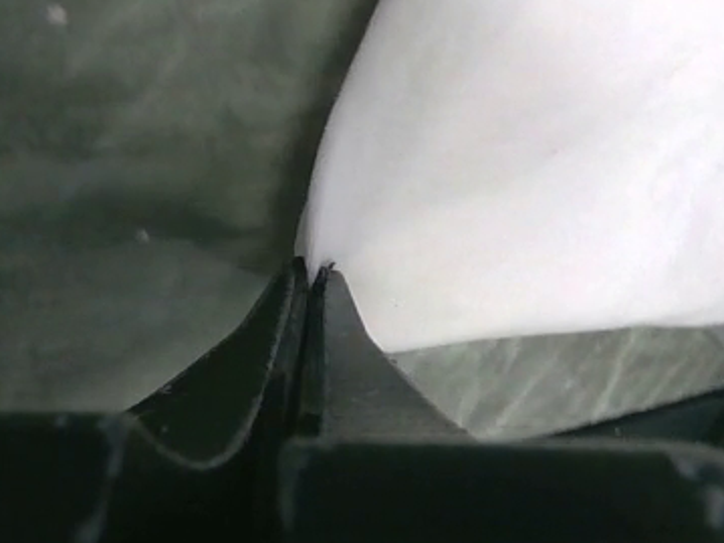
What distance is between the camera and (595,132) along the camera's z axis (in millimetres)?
197

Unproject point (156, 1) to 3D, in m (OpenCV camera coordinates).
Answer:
(-0.032, -0.041, 0.117)

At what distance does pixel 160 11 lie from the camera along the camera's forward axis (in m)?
0.118

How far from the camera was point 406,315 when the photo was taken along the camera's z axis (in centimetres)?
18.7

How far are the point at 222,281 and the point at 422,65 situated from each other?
5.8 centimetres

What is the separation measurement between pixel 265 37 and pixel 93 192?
3.9 centimetres

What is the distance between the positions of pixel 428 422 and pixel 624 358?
0.250 metres

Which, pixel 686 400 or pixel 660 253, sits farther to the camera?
pixel 686 400

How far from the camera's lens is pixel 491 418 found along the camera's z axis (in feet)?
0.885

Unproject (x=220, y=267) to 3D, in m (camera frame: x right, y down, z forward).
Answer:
(-0.028, -0.001, 0.157)

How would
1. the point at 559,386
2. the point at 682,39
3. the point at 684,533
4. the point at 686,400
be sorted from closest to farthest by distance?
the point at 684,533
the point at 682,39
the point at 559,386
the point at 686,400

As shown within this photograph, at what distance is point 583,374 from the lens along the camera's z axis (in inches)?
11.66

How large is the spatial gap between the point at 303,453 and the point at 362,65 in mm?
118

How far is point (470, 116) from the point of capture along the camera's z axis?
16.5 centimetres

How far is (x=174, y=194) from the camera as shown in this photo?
0.458 feet

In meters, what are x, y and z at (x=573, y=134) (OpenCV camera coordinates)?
(0.052, -0.034, 0.191)

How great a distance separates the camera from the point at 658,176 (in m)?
0.227

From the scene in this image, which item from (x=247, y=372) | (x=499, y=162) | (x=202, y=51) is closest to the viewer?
(x=247, y=372)

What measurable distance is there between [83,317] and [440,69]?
0.269 ft

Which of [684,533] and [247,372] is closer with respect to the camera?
[684,533]

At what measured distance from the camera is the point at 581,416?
0.318 meters

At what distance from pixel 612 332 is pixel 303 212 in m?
0.170

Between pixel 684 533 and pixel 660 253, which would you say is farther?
pixel 660 253
